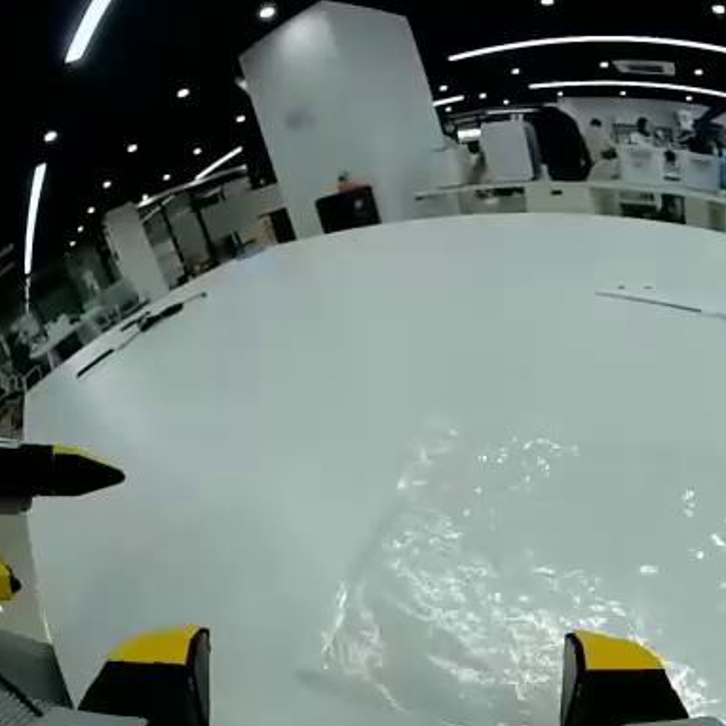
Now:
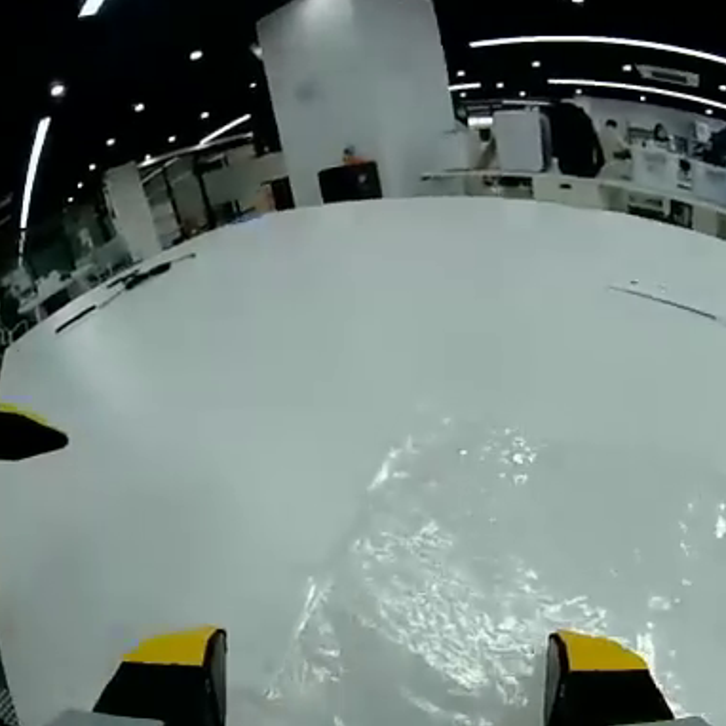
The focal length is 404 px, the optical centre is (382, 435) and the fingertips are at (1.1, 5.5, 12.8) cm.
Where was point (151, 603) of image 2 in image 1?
[191, 613]
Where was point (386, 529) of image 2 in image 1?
[408, 529]
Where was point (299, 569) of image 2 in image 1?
[327, 573]
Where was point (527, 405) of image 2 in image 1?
[529, 412]
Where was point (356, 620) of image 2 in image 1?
[389, 606]
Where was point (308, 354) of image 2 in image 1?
[323, 381]
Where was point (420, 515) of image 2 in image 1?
[438, 516]
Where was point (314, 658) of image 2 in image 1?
[357, 638]
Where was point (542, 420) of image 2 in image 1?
[544, 424]
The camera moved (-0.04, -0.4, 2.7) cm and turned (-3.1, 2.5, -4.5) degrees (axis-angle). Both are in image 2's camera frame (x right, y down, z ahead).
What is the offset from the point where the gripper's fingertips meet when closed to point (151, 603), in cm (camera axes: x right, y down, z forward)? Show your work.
Match in image 1: (191, 613)
Lens distortion: too large to triangulate
Estimated depth ~ 16.1 cm
Right of the camera ~ -11.3 cm
Down from the camera ~ 8.2 cm
Offset = (right, down, depth) - fingertips = (-11.3, 8.2, 16.1) - (1.1, 5.5, 12.8) = (-12.4, 2.7, 3.3) cm
Between the fingers? no
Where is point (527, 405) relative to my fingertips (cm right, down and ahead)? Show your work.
Match in image 1: (529, 412)
Lens distortion: small
With the camera's turn undone = (529, 412) rotated by (3.1, -2.5, 4.5) degrees = (512, 401)
Disparity in x = 512 - 527 = -15 px
Pixels from centre = 512 - 382 = 130 px
Depth = (focal length * move right - pixels from centre * move ahead) / disparity = (404 * (-0.04) - 130 * 2.7) / (-15) = (-16.16 - 351) / (-15) = -367.16 / (-15) = 24.5 cm
Right of the camera ~ 9.2 cm
Down from the camera ~ -1.9 cm
Offset = (right, down, depth) - fingertips = (9.2, -1.9, 24.5) - (1.1, 5.5, 12.8) = (8.1, -7.4, 11.7) cm
Between the fingers? no
